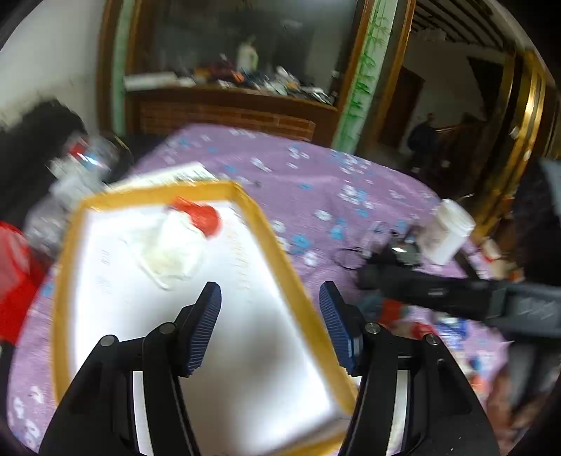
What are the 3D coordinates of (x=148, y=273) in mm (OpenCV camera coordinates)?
(-131, 47, 205)

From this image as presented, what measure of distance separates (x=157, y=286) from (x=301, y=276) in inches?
6.39

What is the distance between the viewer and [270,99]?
93.8 cm

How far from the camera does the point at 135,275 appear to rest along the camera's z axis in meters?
0.20

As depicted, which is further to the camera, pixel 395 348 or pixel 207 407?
pixel 207 407

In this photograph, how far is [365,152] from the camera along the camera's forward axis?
1182 millimetres

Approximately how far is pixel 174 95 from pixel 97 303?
1.12 m

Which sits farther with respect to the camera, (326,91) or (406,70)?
(406,70)

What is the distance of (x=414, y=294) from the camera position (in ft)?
0.28

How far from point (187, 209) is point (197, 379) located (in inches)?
7.31

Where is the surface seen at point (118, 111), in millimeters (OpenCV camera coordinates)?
(-1028, -806, 1038)

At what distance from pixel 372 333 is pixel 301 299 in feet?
0.41

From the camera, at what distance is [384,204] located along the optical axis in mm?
449

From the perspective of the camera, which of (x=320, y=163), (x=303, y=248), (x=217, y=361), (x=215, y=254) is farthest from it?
(x=320, y=163)

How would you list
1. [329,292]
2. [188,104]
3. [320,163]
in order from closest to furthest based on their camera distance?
[329,292], [320,163], [188,104]

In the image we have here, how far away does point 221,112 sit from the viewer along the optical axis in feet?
3.18

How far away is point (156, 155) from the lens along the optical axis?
1.300 feet

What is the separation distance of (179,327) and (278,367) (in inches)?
5.22

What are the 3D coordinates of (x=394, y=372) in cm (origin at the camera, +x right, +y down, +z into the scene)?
(4.0, 4.6, 4.9)

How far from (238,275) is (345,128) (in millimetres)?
1295

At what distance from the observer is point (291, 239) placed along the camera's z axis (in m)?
0.30

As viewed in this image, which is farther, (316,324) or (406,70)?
(406,70)

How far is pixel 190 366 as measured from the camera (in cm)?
6.3
